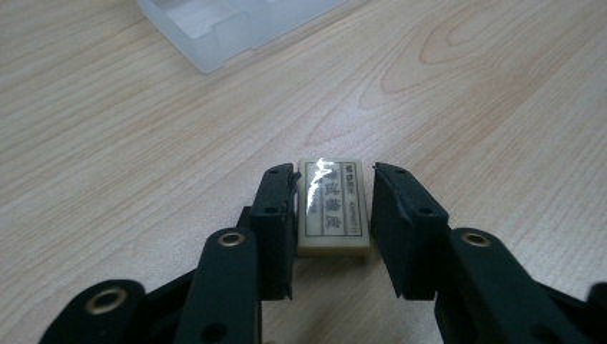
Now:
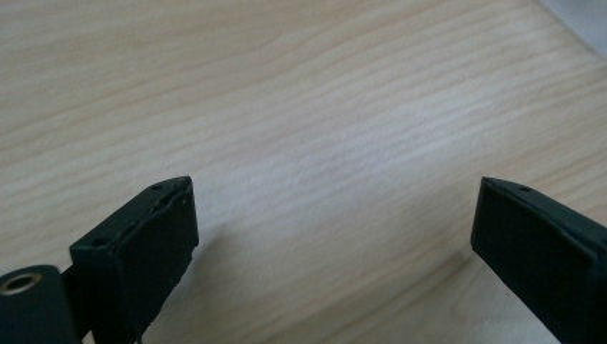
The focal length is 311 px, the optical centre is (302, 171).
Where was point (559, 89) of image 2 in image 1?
[161, 114]
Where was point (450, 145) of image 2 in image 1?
[30, 199]
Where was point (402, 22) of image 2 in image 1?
[24, 85]
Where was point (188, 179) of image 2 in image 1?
on the gripper
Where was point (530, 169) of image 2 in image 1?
[108, 201]
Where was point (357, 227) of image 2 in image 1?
out of view
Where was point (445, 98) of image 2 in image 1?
[43, 151]
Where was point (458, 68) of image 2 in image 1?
[68, 117]
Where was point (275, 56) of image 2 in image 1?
out of view
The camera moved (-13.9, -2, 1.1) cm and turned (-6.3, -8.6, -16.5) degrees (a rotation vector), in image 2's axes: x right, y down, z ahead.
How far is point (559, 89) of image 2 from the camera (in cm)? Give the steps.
Match in image 1: (161, 114)
Lens distortion: small
Corrected for the turn = (161, 114) rotated by (6.3, 8.6, 16.5) degrees = (236, 51)
Shift in x = 236 − 559 = -323 px
Pixels from centre = 236 − 302 = -66 px
Depth = (focal length × move right − pixels from centre × move ahead) ÷ shift = (311 × (-13.9) − (-66) × 1.1) ÷ (-323) = (-4322.9 − (-72.6)) ÷ (-323) = -4250.3 ÷ (-323) = 13.2 cm
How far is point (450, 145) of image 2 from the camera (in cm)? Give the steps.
Match in image 1: (30, 199)
Lens distortion: small
Corrected for the turn = (30, 199) rotated by (6.3, 8.6, 16.5) degrees = (108, 100)
Shift in x = 108 − 450 = -342 px
Pixels from centre = 108 − 302 = -194 px
Depth = (focal length × move right − pixels from centre × move ahead) ÷ shift = (311 × (-13.9) − (-194) × 1.1) ÷ (-342) = (-4322.9 − (-213.4)) ÷ (-342) = -4109.5 ÷ (-342) = 12.0 cm
